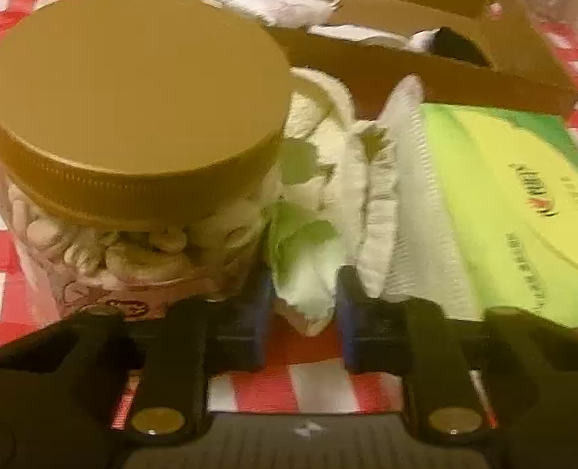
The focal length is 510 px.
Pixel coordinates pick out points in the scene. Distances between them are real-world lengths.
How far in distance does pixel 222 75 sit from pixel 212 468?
111 millimetres

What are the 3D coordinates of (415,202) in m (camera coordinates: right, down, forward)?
(0.055, -0.013, 0.217)

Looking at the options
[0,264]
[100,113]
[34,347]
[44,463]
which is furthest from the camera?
[0,264]

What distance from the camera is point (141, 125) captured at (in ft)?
0.398

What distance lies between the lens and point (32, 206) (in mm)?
131

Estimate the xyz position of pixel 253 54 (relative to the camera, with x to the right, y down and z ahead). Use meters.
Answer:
(-0.011, -0.055, 0.149)

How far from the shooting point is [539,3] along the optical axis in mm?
515

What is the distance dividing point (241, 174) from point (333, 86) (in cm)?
14.9

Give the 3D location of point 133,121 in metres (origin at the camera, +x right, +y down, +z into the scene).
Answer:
(-0.039, -0.028, 0.121)

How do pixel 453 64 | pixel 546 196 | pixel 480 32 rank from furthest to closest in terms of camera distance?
pixel 480 32, pixel 453 64, pixel 546 196

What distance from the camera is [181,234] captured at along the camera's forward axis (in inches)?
5.47

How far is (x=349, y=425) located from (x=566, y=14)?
0.688 meters

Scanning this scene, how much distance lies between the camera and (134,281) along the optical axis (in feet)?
0.469

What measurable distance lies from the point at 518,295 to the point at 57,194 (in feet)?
0.506

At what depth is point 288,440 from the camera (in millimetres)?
63

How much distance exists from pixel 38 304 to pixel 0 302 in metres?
0.059

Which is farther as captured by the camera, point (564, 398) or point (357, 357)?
point (357, 357)

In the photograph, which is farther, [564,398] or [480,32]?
[480,32]

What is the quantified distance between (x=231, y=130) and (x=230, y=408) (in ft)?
0.448

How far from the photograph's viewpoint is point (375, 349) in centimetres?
9.8

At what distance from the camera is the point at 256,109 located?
0.134 m

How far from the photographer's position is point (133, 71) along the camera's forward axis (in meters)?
0.132

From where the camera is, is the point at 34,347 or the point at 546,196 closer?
the point at 34,347
